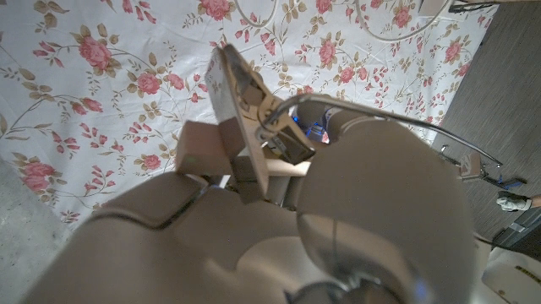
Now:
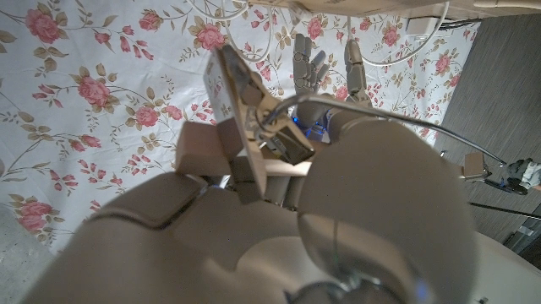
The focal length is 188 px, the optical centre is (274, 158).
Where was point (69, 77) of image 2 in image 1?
[70, 35]
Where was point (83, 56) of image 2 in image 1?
[84, 13]
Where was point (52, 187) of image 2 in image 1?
[55, 149]
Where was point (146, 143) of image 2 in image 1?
[148, 111]
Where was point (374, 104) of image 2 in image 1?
[379, 88]
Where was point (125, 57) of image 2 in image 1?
[127, 18]
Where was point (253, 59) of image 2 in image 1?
[258, 31]
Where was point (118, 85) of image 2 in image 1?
[120, 48]
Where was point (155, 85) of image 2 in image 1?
[158, 51]
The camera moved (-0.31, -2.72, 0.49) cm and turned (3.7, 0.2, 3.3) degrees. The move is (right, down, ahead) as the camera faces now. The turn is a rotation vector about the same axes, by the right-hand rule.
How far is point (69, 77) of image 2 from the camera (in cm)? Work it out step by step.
Match in image 1: (70, 35)
Lens distortion: small, but non-square pixels can throw off triangulation
Depth by eye ≈ 40.2 cm
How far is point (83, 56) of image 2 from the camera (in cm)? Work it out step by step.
Match in image 1: (84, 13)
Lens distortion: small, but non-square pixels can throw off triangulation
Depth by eye ≈ 39.5 cm
